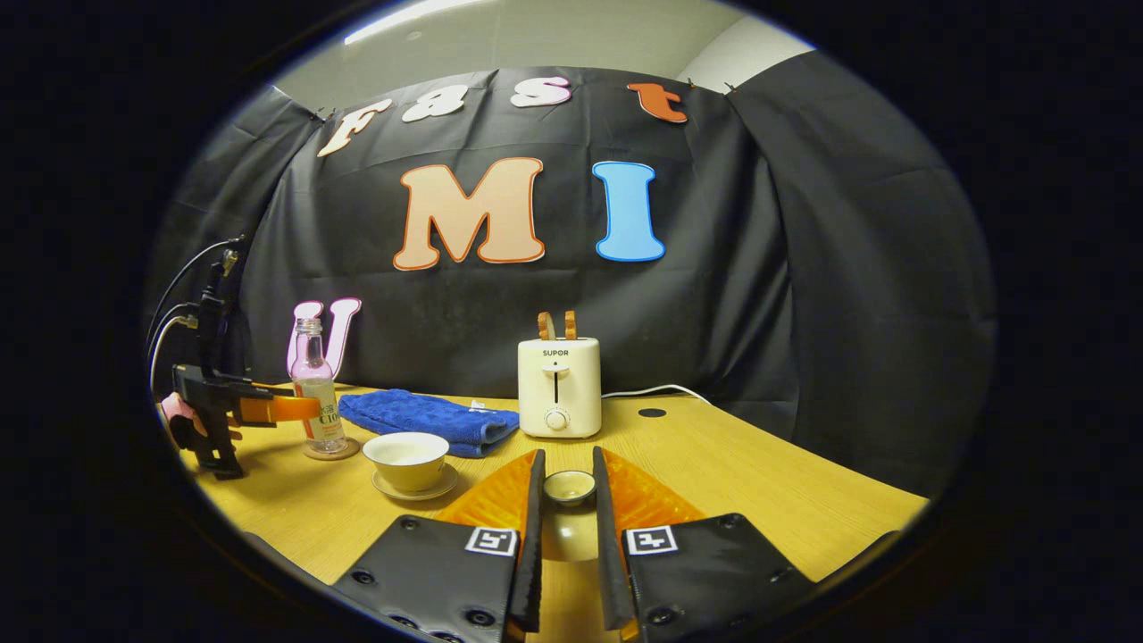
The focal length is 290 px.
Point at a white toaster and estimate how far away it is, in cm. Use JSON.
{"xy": [557, 363], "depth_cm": 41.8}
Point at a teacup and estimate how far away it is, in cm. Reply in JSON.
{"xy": [406, 454], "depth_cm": 24.3}
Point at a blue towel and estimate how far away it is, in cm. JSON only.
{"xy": [387, 412], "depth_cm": 40.6}
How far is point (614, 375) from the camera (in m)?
0.681
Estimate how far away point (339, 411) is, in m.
0.410
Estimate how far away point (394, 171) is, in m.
0.623
